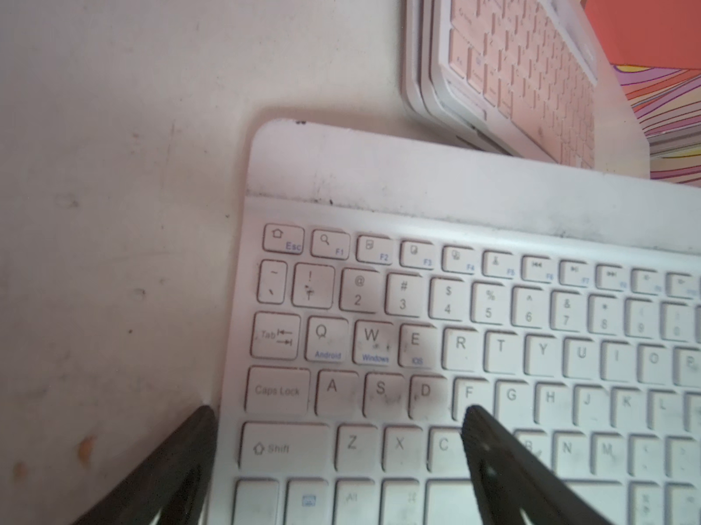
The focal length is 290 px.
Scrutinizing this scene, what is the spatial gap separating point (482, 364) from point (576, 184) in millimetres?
86

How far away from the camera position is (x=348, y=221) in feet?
0.376

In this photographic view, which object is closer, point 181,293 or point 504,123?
point 181,293

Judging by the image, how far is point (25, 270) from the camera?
69 mm

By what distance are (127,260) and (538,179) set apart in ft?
0.524

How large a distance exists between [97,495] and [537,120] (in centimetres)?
27.6

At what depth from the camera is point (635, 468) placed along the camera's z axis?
12.8cm

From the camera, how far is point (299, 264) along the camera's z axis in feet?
0.356

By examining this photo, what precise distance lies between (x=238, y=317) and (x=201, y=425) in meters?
0.031

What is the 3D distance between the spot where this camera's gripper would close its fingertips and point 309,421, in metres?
0.013

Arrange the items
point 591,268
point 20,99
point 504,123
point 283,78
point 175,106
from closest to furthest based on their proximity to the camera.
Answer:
1. point 20,99
2. point 175,106
3. point 283,78
4. point 591,268
5. point 504,123

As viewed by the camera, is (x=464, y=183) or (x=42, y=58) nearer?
(x=42, y=58)

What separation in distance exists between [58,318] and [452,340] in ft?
0.411

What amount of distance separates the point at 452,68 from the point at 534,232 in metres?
0.083

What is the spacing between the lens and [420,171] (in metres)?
0.124

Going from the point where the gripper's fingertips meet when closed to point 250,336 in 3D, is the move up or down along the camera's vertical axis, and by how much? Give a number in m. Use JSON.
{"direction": "up", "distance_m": 0.025}

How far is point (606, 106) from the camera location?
0.414m

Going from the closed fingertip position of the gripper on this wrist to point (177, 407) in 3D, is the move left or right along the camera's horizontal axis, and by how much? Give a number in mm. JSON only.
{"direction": "left", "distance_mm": 50}

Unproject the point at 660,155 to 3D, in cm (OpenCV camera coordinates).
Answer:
(62.8, -20.3, 62.2)

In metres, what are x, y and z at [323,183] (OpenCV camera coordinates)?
(-0.011, -0.029, 0.113)

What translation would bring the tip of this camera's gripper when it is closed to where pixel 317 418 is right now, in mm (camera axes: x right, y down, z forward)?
(-7, 3, 8)

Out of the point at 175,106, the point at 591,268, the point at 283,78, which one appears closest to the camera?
the point at 175,106

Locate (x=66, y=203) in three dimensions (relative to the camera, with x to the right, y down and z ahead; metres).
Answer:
(-0.075, -0.015, 0.074)

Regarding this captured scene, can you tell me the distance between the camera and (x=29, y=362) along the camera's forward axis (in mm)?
70

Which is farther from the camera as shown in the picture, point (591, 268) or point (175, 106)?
point (591, 268)

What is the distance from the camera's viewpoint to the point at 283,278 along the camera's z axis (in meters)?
0.106

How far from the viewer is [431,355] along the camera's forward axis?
4.56 inches
